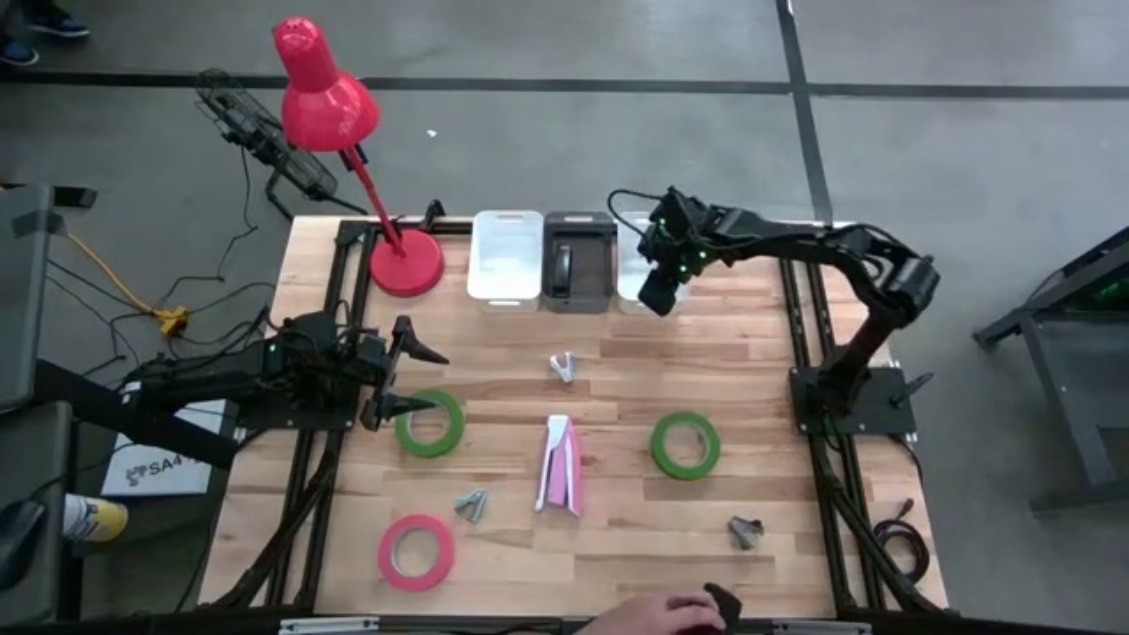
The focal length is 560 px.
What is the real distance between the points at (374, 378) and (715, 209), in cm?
59.2
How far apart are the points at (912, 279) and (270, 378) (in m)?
0.890
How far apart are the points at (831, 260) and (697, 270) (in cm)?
25.7
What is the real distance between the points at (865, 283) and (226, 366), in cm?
90.6
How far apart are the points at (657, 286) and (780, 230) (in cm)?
24.0
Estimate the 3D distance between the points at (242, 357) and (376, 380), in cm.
20.5
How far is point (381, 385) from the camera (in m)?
0.865
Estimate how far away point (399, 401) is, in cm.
84.8
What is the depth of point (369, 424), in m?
0.815
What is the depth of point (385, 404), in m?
0.830
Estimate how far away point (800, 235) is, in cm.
76.1
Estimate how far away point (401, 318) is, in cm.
89.3
